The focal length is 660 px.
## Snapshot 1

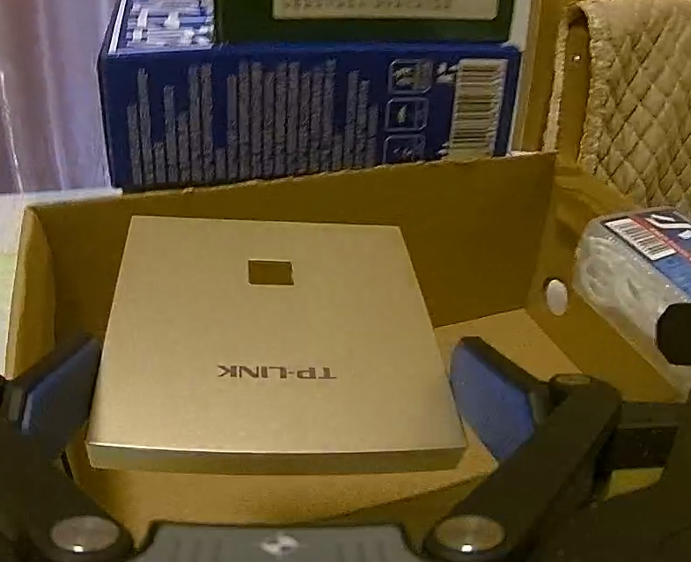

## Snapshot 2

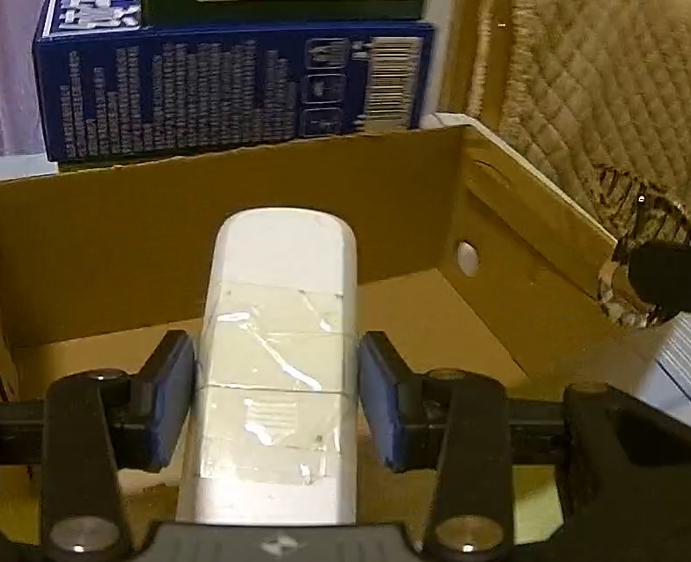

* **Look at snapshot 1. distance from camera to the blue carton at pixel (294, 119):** 40 centimetres
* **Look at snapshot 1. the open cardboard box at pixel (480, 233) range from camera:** 43 centimetres
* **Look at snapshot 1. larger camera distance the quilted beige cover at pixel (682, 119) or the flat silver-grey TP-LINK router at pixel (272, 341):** the quilted beige cover
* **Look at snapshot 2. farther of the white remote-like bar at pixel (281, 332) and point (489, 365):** point (489, 365)
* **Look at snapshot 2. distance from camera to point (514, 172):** 41 centimetres
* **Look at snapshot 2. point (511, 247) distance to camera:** 43 centimetres
